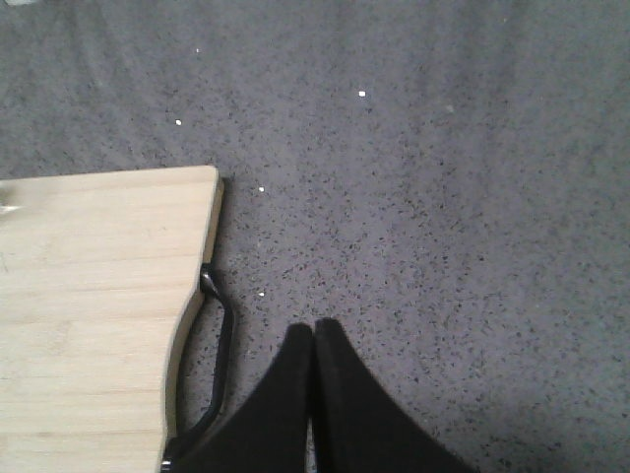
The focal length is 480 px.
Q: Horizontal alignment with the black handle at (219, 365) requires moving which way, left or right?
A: left
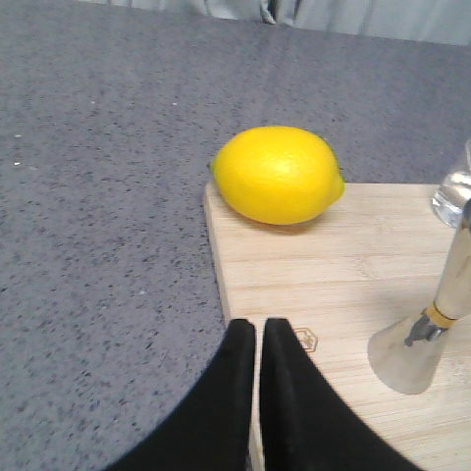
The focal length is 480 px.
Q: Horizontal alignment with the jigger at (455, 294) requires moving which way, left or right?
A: right
